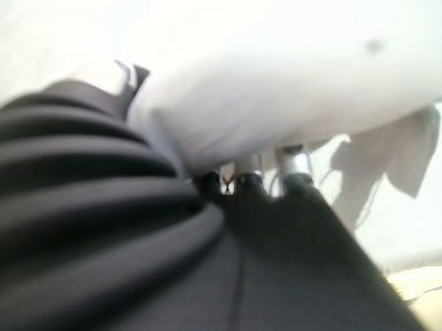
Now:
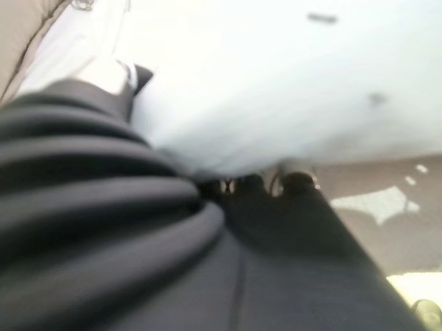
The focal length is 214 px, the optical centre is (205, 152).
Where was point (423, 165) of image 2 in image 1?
hidden
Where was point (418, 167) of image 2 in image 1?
hidden
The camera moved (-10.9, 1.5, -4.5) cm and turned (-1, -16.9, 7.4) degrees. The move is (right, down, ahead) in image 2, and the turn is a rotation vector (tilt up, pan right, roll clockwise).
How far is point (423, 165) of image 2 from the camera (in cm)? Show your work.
In image 1: hidden, so can't triangulate
Estimated depth ≈ 29.8 cm
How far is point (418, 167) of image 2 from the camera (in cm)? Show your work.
In image 1: hidden, so can't triangulate
Estimated depth ≈ 29.7 cm
